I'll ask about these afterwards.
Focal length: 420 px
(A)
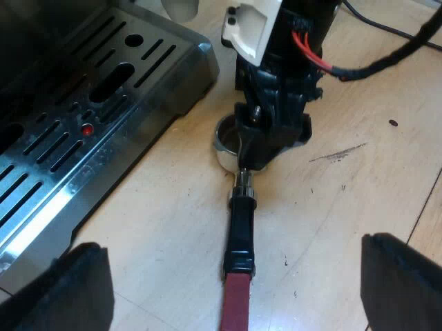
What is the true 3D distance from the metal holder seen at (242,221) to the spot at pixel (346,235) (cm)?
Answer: 9.8
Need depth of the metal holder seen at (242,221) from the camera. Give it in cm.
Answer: 36.6
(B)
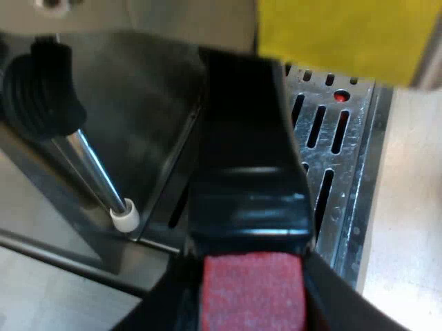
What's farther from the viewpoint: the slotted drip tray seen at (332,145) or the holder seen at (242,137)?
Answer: slotted drip tray
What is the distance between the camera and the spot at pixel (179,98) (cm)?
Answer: 26.5
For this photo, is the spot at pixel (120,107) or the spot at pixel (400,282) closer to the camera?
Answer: spot at pixel (120,107)
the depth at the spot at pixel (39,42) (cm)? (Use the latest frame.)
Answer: 12.9
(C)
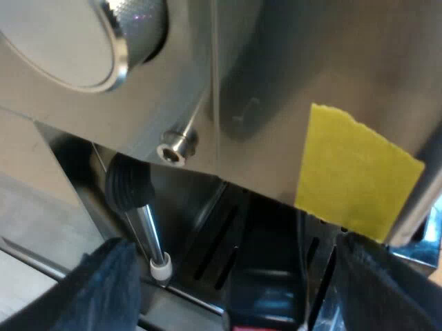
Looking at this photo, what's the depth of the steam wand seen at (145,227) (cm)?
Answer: 20.5
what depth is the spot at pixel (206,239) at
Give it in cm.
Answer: 29.9
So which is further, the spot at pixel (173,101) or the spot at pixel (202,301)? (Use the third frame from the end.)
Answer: spot at pixel (173,101)
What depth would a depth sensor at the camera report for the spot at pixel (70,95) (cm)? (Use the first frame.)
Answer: 39.0
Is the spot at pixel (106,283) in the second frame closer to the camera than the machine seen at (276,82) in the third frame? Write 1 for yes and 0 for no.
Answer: 0
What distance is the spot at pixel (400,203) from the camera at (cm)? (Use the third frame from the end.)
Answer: 40.1
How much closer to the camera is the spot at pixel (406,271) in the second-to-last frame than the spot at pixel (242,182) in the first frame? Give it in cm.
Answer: 10.3
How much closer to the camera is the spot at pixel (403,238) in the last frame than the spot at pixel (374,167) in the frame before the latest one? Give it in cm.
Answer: 15.8
